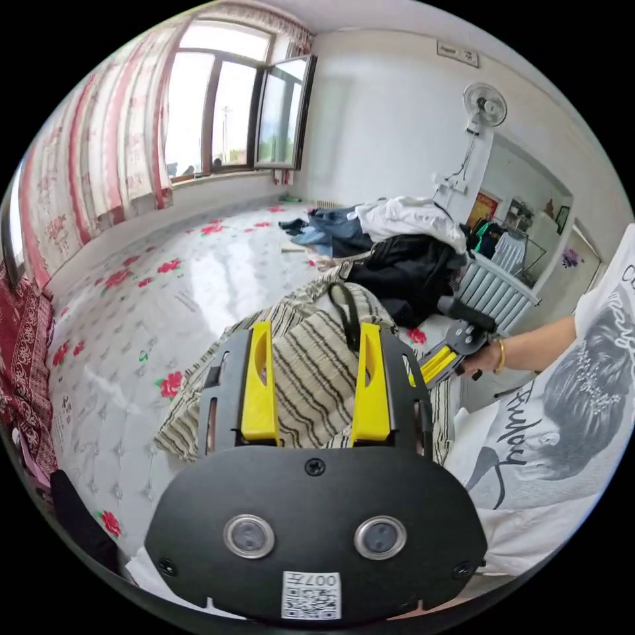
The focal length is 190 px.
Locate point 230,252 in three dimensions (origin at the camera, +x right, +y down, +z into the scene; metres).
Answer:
(-0.495, -0.397, 0.933)

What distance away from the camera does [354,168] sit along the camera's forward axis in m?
1.522

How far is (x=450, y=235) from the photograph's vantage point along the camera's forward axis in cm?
59.8

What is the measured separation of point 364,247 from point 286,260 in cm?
39.3

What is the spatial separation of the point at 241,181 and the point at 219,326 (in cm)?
177.5

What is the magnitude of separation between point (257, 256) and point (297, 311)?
50.5 cm

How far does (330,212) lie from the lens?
88.1cm

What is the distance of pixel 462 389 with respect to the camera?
1.558 ft

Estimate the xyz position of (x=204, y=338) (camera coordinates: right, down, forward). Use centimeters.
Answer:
(-36.1, 5.0, 52.4)

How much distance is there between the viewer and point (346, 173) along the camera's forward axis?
5.238ft

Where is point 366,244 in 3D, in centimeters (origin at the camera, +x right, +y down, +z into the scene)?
(21.9, -36.4, 80.2)

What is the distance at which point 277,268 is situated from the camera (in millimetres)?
842

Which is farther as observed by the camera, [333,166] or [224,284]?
[333,166]

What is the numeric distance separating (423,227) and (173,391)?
3.364ft

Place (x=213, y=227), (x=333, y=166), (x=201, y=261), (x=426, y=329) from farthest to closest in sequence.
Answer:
1. (x=333, y=166)
2. (x=213, y=227)
3. (x=201, y=261)
4. (x=426, y=329)

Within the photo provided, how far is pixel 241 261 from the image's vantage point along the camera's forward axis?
34.25 inches

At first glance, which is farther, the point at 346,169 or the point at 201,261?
the point at 346,169

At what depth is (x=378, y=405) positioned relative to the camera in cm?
7.1

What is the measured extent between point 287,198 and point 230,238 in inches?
54.19

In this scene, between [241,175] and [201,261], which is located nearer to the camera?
[201,261]

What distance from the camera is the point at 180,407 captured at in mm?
346

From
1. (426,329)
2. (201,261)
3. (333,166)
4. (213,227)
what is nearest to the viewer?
(426,329)

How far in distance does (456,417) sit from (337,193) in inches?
87.97
